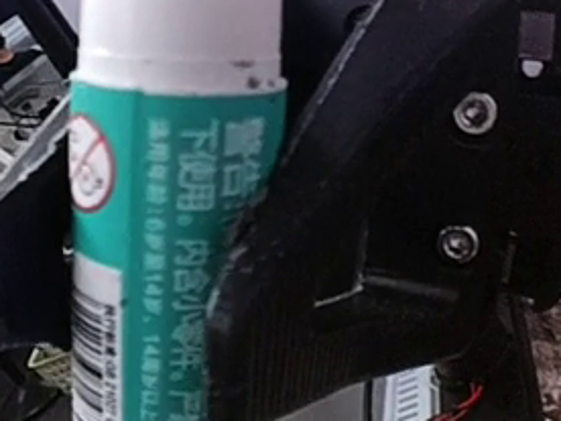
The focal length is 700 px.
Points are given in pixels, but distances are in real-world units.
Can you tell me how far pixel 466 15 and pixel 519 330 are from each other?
0.509 metres

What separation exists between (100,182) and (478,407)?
49.6 cm

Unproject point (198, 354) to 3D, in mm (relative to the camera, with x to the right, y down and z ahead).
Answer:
(-8, 15, 73)

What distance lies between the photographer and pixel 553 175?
0.400ft

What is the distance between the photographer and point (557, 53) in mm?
121

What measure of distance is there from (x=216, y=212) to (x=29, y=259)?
2.3 cm

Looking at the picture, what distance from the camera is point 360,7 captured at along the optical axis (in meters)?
0.118

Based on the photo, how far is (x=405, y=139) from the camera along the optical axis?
80 millimetres

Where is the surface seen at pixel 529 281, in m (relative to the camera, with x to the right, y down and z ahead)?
(0.048, 0.014, 0.130)

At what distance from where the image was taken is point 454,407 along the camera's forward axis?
0.517m

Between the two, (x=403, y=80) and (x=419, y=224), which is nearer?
(x=403, y=80)

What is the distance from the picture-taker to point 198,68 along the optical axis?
0.064 metres

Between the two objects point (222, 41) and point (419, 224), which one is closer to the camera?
point (222, 41)

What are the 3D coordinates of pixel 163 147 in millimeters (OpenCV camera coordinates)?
(-11, -6, 64)

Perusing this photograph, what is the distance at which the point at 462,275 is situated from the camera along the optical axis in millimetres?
109

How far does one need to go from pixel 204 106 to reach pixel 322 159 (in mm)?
14

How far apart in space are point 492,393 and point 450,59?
0.474 metres

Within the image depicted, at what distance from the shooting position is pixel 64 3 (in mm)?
662

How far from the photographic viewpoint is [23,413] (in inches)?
110.49

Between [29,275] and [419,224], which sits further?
[419,224]
